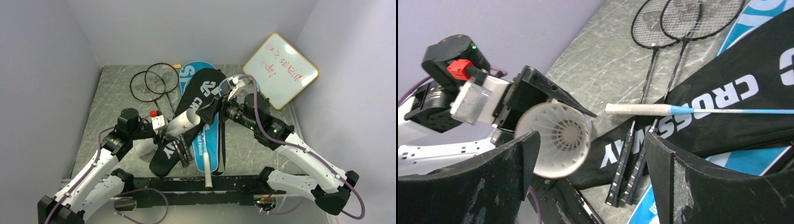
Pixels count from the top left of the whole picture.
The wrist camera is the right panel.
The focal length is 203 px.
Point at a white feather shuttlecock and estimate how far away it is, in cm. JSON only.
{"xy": [564, 135], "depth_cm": 18.7}
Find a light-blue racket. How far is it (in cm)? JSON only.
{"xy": [678, 110], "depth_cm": 42.7}
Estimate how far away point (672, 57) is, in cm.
53.4
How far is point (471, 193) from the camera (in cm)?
7.0
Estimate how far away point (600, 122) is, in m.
0.558
